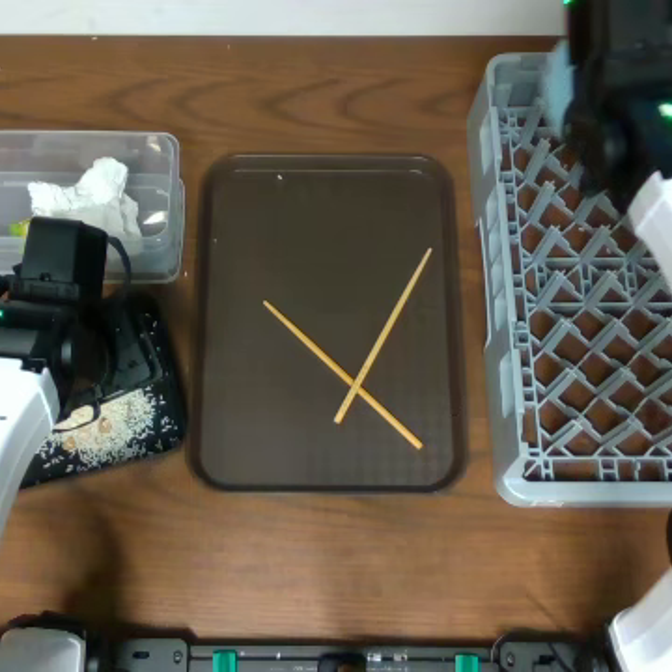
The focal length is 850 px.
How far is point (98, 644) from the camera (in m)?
0.719
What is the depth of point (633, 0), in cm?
52.2
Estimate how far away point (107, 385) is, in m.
0.710
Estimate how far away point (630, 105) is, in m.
0.501
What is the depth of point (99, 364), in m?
0.670
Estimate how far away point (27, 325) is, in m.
0.545
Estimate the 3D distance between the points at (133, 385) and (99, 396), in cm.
3.0
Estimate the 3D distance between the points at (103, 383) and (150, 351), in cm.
6.1
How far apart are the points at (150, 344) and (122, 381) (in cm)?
4.4
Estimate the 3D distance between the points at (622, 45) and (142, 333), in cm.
44.1
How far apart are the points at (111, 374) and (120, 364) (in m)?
0.021
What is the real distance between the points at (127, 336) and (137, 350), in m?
0.014
